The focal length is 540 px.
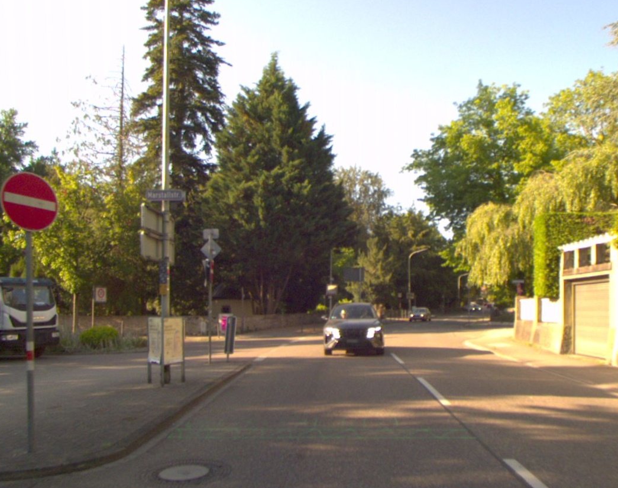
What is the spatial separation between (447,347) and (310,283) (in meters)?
29.1

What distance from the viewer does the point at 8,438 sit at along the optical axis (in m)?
6.80

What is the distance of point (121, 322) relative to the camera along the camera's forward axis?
34620 mm

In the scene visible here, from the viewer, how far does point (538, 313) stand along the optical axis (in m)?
18.9

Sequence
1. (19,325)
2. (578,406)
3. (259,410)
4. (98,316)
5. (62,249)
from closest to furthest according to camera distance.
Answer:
(259,410) → (578,406) → (19,325) → (62,249) → (98,316)

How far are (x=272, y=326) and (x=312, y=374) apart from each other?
2376 centimetres

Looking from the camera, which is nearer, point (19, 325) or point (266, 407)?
point (266, 407)

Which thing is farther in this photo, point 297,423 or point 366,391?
point 366,391

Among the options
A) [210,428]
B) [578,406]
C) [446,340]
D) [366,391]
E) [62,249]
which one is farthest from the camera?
[62,249]

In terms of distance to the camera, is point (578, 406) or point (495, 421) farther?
point (578, 406)

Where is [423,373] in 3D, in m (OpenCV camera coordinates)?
(2.88, 3.24, 13.07)

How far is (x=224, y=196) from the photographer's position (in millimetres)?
35909

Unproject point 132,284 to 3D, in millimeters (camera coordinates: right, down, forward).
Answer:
(-11355, 2698, 35206)

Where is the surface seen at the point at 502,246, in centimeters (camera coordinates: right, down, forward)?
(724, 14, 1986)

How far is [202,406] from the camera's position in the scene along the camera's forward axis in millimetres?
8788

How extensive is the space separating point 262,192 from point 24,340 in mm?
18073

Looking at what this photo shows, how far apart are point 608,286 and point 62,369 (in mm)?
15228

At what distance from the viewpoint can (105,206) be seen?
3147cm

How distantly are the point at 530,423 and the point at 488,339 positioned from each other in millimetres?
18996

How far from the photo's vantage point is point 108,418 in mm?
7650

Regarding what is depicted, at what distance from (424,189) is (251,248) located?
13.4 meters

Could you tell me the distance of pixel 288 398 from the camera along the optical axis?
31.1 ft

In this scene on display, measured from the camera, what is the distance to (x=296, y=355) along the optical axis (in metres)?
17.6
